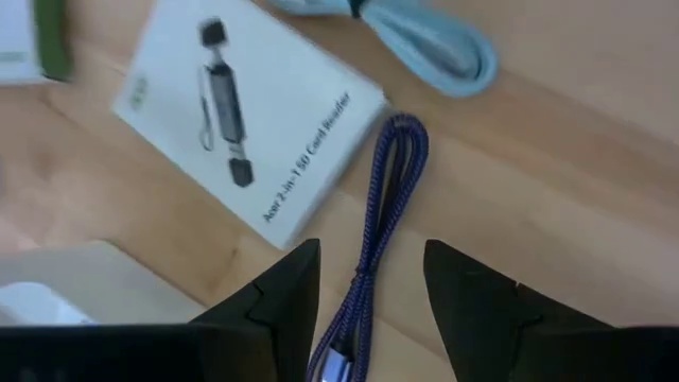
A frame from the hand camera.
Please compare point 412,32 and point 180,271 and say which is nearer to the camera. point 412,32
how much deeper in the frame is point 169,176 than point 299,19
(in metres) 0.031
Point 253,123 is how far from the camera? (in metres) 0.154
